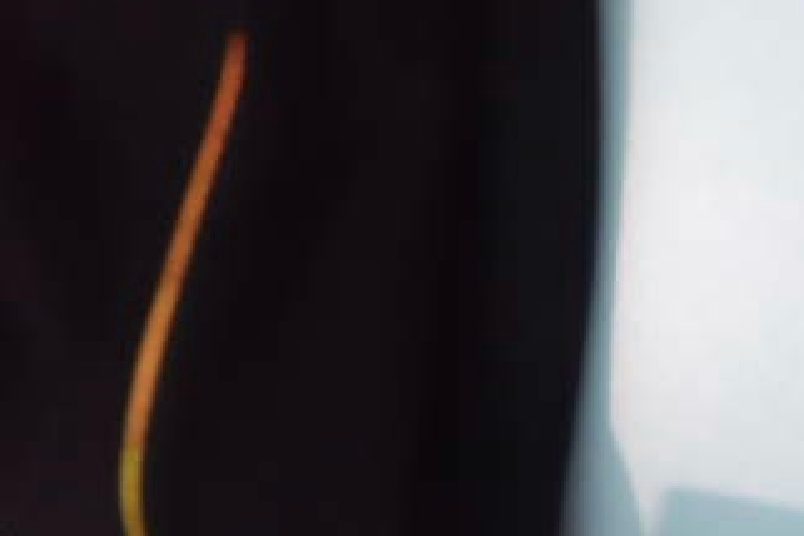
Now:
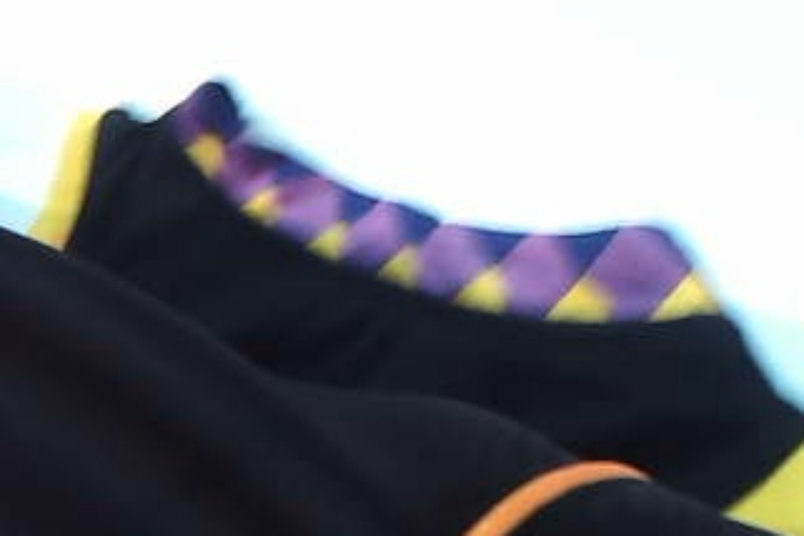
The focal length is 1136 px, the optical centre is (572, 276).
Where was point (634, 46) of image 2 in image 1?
out of view
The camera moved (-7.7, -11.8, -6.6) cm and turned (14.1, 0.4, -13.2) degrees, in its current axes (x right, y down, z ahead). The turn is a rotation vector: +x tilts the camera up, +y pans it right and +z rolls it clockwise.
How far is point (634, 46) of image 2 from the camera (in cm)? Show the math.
Match in image 1: out of view, so can't triangulate
Depth by eye: about 28.8 cm
